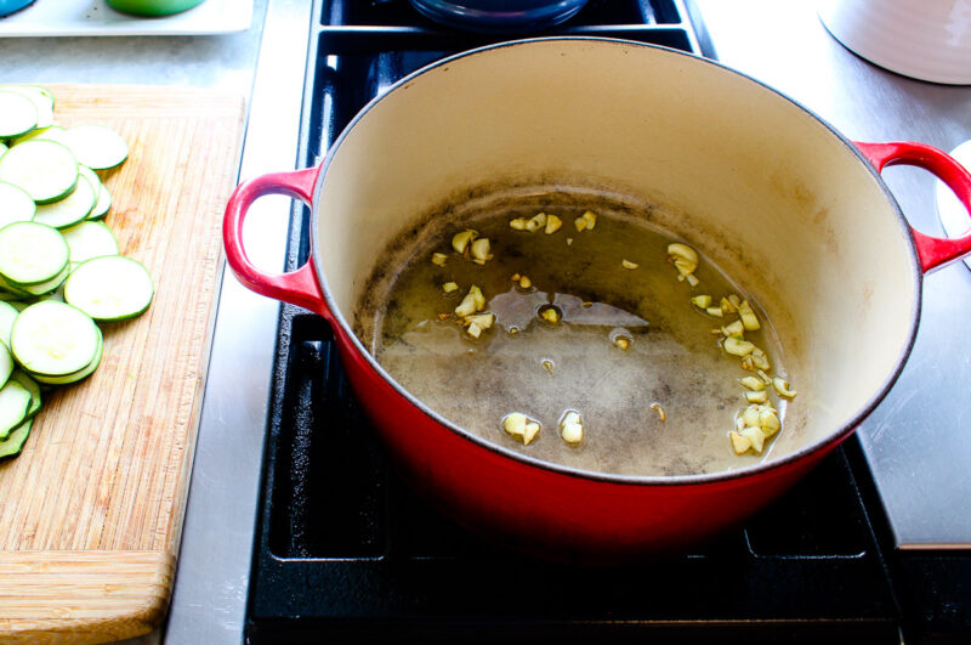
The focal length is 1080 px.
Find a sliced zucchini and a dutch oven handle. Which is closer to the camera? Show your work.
Sliced zucchini: pixel (54, 339), depth ≈ 58.5 cm
Dutch oven handle: pixel (237, 254), depth ≈ 49.3 cm
Comparison: 49.3 < 58.5
Closer to the camera: dutch oven handle
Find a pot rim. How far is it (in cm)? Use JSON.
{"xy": [596, 474], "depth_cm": 43.1}
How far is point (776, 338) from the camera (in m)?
0.656
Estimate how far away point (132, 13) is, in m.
0.781
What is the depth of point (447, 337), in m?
0.623
